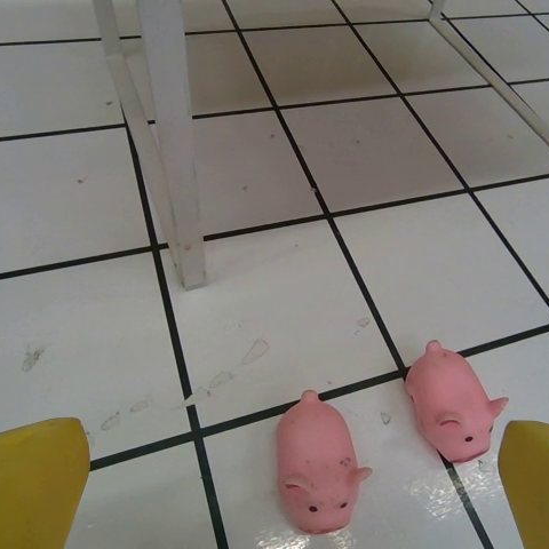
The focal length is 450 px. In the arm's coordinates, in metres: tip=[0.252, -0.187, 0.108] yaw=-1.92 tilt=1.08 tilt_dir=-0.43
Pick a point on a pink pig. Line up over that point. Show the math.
Pink pig: pixel (320, 477)
Spot straight below the gripper: (254, 511)
Offset right in the image ≈ 0.022 m
Offset up in the image ≈ 0.008 m
Image right, in the arm's axes = (cos(yaw), sin(yaw)) = (cos(-1.92), sin(-1.92)) = (-0.342, -0.940)
Image up, in the arm's axes = (-sin(yaw), cos(yaw)) = (0.940, -0.342)
Move = offset right * image right + offset up * image up = 0.022 * (-0.342, -0.940) + 0.008 * (0.940, -0.342) = (0.000, -0.023) m
New position = tip + move = (0.252, -0.187) + (0.000, -0.023) = (0.252, -0.210) m
Distance to move = sqrt(0.000^2 + (-0.023)^2) = 0.023 m
Lined up before the move (within 0.02 m)? 0.023 >= 0.02, so no
